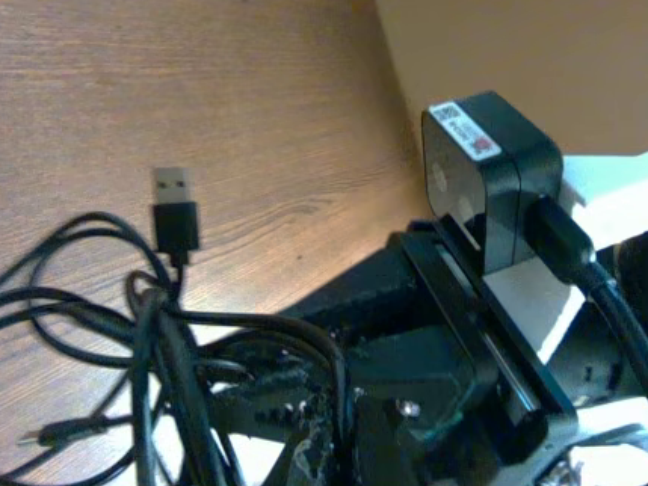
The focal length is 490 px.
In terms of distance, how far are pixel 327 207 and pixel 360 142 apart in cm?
16.5

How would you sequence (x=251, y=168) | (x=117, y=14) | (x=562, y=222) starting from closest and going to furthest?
(x=562, y=222)
(x=117, y=14)
(x=251, y=168)

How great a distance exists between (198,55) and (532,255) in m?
0.45

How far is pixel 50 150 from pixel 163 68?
0.15 meters

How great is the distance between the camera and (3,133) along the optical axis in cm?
33.9

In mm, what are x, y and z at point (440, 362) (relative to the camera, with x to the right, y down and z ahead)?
(36, 37, 148)

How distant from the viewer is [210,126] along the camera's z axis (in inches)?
19.63

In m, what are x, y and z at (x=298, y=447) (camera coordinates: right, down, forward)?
(-0.004, 0.030, 0.071)

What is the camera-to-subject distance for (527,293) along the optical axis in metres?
0.15

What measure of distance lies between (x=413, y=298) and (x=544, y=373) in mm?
52

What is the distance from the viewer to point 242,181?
0.52 meters

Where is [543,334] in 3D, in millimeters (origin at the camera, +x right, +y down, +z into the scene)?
(70, 29, 152)

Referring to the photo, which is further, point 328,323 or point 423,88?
point 423,88

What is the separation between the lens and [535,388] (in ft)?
0.48

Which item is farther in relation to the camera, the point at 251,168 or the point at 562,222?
the point at 251,168

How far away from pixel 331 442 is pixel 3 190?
339 mm

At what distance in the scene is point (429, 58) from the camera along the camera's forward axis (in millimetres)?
940

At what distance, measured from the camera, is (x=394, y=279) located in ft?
0.58

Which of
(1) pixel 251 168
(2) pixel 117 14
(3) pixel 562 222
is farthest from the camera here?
(1) pixel 251 168

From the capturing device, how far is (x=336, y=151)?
2.265ft

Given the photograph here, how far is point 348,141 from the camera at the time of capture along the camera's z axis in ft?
2.37

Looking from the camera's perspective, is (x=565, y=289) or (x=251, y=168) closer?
(x=565, y=289)

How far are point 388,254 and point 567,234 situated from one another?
7.5 centimetres
